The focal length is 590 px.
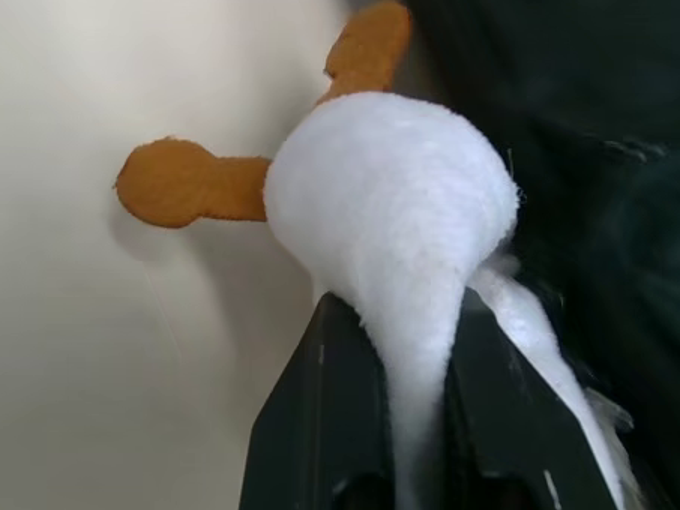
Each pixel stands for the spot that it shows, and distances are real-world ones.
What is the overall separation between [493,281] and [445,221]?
26mm

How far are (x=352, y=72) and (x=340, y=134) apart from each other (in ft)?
0.12

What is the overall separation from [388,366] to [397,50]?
80mm

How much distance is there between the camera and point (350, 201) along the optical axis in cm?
7.9

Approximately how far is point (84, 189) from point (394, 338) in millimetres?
85

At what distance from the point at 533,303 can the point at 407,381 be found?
0.04m

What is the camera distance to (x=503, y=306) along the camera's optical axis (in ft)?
0.30

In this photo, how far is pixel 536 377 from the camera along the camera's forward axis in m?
0.07

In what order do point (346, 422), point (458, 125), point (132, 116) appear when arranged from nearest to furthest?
point (346, 422) < point (458, 125) < point (132, 116)

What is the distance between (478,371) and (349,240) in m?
0.02

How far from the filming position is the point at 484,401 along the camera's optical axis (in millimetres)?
61

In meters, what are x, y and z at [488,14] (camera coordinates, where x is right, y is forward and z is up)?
(0.034, 0.134, 0.056)

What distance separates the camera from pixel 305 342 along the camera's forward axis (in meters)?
0.07

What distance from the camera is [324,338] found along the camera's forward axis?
6.8 cm

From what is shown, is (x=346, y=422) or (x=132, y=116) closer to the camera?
(x=346, y=422)

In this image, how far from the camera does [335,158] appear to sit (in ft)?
0.28

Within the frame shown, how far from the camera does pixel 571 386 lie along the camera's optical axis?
0.09 meters

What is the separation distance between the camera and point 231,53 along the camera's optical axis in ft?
0.47

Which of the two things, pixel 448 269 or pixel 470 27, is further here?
pixel 470 27

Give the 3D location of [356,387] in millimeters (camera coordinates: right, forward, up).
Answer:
(2, 64, -14)

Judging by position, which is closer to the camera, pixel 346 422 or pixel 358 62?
pixel 346 422

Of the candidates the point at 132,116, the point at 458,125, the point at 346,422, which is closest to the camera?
the point at 346,422

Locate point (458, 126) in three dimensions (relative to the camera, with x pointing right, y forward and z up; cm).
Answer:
(1.9, 9.2, 2.0)
